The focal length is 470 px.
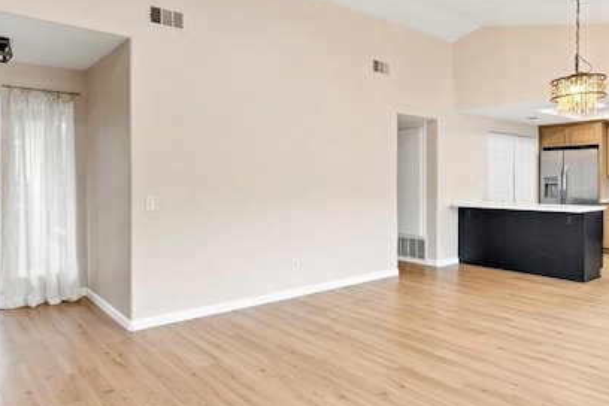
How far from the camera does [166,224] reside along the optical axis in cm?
451

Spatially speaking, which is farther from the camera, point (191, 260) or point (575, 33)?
point (575, 33)

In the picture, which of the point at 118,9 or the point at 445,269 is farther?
the point at 445,269

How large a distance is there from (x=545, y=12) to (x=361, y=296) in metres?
3.97

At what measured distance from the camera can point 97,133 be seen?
5146 mm

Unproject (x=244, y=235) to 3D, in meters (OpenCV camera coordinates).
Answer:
(-0.65, 0.34, 5.05)

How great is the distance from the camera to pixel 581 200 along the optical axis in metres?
8.82

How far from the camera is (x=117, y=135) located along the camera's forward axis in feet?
15.1

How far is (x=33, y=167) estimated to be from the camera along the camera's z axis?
16.9 ft

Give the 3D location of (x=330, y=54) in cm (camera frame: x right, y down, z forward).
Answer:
(32, -180, 578)

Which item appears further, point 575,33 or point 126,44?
point 575,33

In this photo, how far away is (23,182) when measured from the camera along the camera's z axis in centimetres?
508

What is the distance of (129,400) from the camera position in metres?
2.94

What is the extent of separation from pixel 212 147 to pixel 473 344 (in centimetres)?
302

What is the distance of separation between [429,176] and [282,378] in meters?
4.95

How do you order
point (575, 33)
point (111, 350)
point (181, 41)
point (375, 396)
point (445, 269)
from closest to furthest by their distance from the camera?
point (375, 396) → point (111, 350) → point (181, 41) → point (575, 33) → point (445, 269)

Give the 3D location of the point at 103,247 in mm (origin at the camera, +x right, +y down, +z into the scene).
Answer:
(-2134, 470, 5029)

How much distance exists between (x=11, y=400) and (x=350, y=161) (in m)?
4.30

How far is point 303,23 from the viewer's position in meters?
5.49

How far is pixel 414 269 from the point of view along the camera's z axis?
7.14 metres

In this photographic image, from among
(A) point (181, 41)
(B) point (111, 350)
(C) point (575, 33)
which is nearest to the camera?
(B) point (111, 350)

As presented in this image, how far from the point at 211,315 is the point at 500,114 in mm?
5774

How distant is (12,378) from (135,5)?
10.5ft
